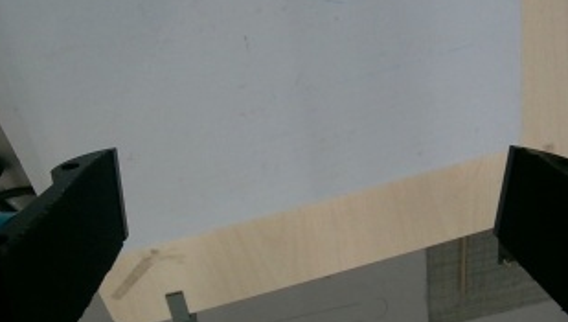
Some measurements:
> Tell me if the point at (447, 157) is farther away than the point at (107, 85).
Yep
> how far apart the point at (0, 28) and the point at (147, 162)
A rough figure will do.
7 in
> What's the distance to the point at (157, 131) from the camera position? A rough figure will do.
15 in
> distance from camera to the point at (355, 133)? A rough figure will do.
16 in
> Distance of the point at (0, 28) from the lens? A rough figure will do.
12 in
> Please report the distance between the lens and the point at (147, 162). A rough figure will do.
15 in
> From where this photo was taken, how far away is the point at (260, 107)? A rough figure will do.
15 in
